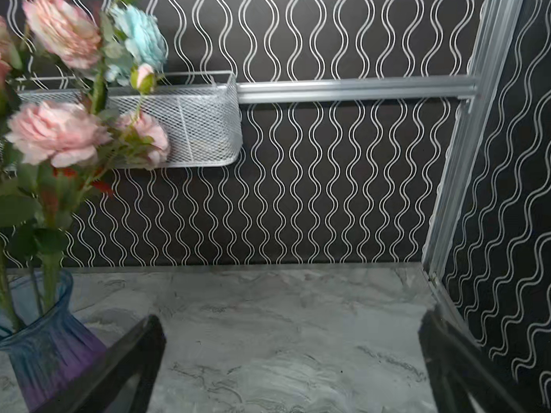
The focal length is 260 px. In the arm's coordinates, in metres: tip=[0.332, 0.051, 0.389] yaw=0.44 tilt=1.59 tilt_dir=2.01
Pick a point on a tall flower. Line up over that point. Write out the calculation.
Tall flower: pixel (64, 28)
Where the gripper would land: below the image
Offset right in the image ≈ -0.233 m
Offset up in the image ≈ 0.252 m
Image right, in the arm's axes = (cos(yaw), sin(yaw)) = (cos(0.44), sin(0.44)) = (0.905, 0.426)
Image up, in the arm's axes = (-sin(yaw), cos(yaw)) = (-0.426, 0.905)
Move = offset right × image right + offset up × image up = -0.233 × (0.905, 0.426) + 0.252 × (-0.426, 0.905) = (-0.318, 0.129) m
Target = tip + move = (0.332, 0.051) + (-0.318, 0.129) = (0.014, 0.180) m
Distance to move = √((-0.318)² + 0.129²) = 0.343 m
Lined up before moving (within 0.02 m)? 0.343 ≥ 0.02, so no
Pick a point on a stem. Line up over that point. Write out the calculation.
Stem: pixel (1, 287)
Where the gripper would land: below the image
Offset right in the image ≈ -0.339 m
Offset up in the image ≈ 0.163 m
Image right, in the arm's axes = (cos(yaw), sin(yaw)) = (cos(0.44), sin(0.44)) = (0.905, 0.426)
Image up, in the arm's axes = (-sin(yaw), cos(yaw)) = (-0.426, 0.905)
Move = offset right × image right + offset up × image up = -0.339 × (0.905, 0.426) + 0.163 × (-0.426, 0.905) = (-0.376, 0.003) m
Target = tip + move = (0.332, 0.051) + (-0.376, 0.003) = (-0.044, 0.054) m
Distance to move = √((-0.376)² + 0.003²) = 0.376 m
Lined up before moving (within 0.02 m)? 0.376 ≥ 0.02, so no
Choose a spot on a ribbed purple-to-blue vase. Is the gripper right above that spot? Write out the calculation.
Ribbed purple-to-blue vase: pixel (51, 351)
Where the gripper would land: below the image
Offset right in the image ≈ -0.296 m
Offset up in the image ≈ 0.142 m
Image right, in the arm's axes = (cos(yaw), sin(yaw)) = (cos(0.44), sin(0.44)) = (0.905, 0.426)
Image up, in the arm's axes = (-sin(yaw), cos(yaw)) = (-0.426, 0.905)
Move = offset right × image right + offset up × image up = -0.296 × (0.905, 0.426) + 0.142 × (-0.426, 0.905) = (-0.328, 0.002) m
Target = tip + move = (0.332, 0.051) + (-0.328, 0.002) = (0.004, 0.053) m
Distance to move = √((-0.328)² + 0.002²) = 0.328 m
Lined up (within 0.02 m)? 0.328 ≥ 0.02, so no
